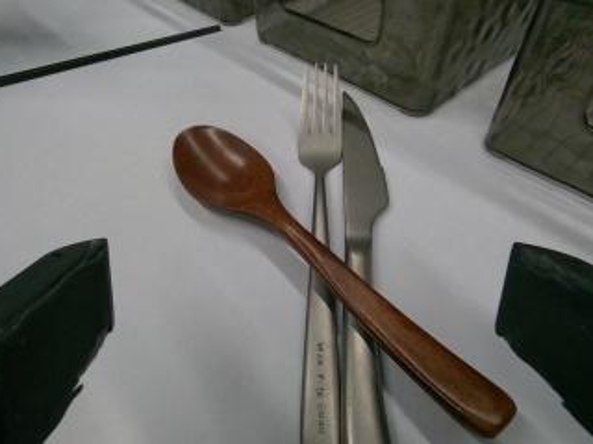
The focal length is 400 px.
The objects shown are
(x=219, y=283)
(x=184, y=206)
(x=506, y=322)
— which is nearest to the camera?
(x=506, y=322)

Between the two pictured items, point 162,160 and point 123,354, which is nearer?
point 123,354

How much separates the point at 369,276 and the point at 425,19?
0.419 feet

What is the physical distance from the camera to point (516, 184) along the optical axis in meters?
0.196

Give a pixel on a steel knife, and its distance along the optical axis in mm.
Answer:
(362, 269), 165 mm

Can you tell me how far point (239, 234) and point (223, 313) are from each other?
1.58 inches

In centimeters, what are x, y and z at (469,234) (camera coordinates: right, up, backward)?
(7.3, -0.5, -17.8)

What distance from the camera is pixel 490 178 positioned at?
19.8cm

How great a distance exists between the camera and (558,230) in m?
0.177

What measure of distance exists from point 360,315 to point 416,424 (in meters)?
0.037

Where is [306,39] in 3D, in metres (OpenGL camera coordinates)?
(0.006, 0.118, -0.261)

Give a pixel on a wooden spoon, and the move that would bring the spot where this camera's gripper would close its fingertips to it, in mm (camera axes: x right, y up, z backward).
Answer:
(315, 250), offset (8, -5, -45)

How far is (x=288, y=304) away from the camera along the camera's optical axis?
0.522 ft

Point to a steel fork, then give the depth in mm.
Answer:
[319, 278], 160 mm

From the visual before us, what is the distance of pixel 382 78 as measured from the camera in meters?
0.233

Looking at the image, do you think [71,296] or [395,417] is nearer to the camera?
[71,296]

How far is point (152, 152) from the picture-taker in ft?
0.733

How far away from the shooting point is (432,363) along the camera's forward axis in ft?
0.413

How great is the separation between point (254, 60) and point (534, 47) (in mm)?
174

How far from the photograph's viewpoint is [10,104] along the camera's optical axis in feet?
0.870
